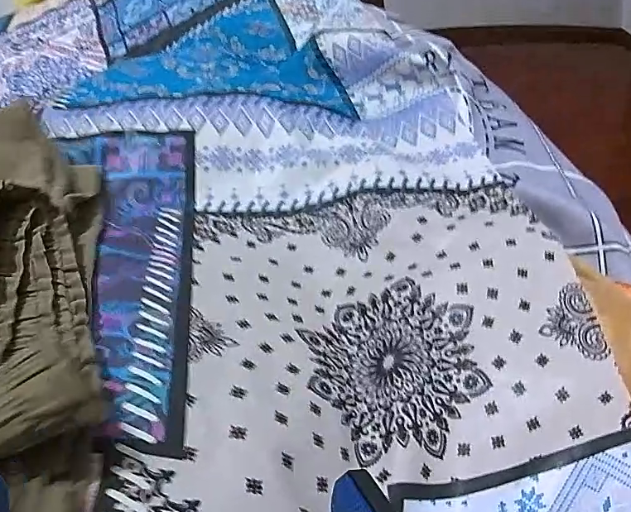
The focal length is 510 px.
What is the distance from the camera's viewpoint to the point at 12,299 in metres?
0.13

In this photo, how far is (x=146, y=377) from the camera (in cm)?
18.8

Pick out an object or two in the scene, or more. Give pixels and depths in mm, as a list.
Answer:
- patchwork bedspread (390, 265): 305 mm
- gathered waistband (26, 208): 159 mm

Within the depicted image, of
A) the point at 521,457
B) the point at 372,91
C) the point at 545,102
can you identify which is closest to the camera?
the point at 521,457

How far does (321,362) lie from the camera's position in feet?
0.80

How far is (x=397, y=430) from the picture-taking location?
0.716 ft

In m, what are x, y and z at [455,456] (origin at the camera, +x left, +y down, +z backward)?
(-0.068, 0.086, -0.216)

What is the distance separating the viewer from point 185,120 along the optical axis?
372 millimetres

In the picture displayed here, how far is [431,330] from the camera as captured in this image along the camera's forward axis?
0.846 ft

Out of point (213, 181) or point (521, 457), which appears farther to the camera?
point (213, 181)

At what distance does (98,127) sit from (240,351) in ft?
0.76

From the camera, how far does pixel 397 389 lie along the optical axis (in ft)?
0.77

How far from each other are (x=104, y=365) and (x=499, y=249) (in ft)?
0.71

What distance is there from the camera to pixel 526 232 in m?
0.29

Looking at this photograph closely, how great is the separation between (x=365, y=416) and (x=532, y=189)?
0.741 feet

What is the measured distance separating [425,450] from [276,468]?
0.256 ft

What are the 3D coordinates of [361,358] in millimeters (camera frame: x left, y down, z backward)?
(-25, 52, -263)

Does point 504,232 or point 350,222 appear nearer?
point 504,232
